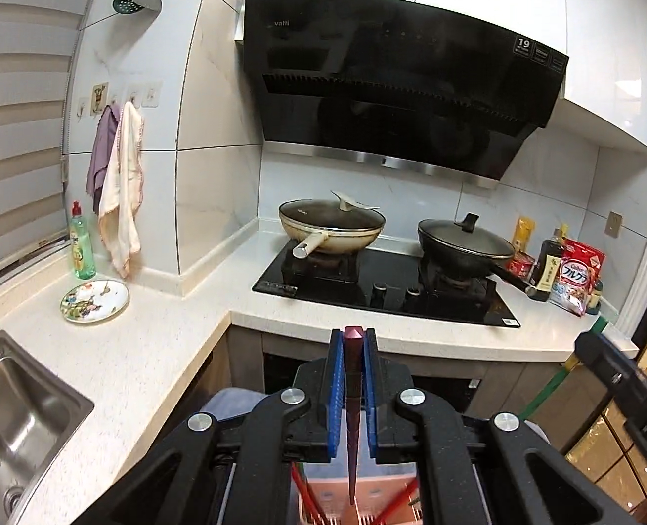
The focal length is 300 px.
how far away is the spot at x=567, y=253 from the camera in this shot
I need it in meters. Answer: 0.840 meters
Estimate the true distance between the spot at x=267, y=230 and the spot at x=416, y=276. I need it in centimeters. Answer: 63.0 centimeters
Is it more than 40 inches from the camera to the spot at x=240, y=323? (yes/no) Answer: No
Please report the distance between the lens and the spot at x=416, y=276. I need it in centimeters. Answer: 98.2 centimeters
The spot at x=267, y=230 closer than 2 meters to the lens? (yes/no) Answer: Yes
